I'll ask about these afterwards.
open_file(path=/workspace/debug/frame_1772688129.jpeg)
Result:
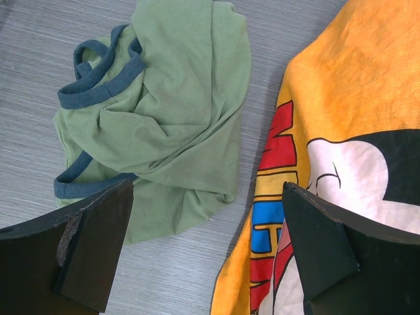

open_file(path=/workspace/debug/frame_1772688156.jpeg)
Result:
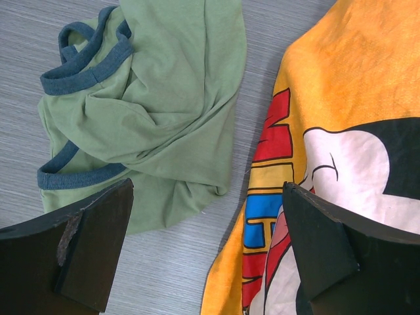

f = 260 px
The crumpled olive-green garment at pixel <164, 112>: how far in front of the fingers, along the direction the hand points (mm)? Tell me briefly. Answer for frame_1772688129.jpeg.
About 131 millimetres along the axis.

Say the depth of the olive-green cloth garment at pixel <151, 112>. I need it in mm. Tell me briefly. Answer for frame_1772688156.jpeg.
264 millimetres or so.

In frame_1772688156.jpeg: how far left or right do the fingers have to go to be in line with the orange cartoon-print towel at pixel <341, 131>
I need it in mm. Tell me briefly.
About 110 millimetres right.

